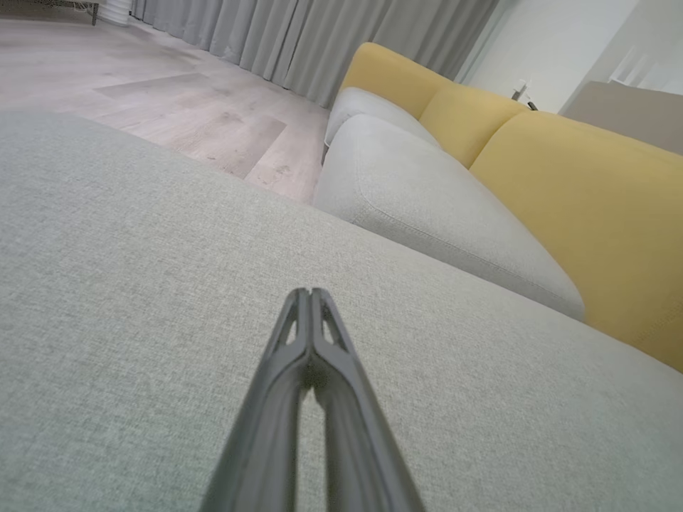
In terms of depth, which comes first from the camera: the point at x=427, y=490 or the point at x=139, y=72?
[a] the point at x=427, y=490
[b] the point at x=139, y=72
a

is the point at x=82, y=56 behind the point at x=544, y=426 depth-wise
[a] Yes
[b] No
a

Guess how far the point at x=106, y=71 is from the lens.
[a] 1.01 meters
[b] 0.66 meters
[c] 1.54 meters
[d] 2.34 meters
c

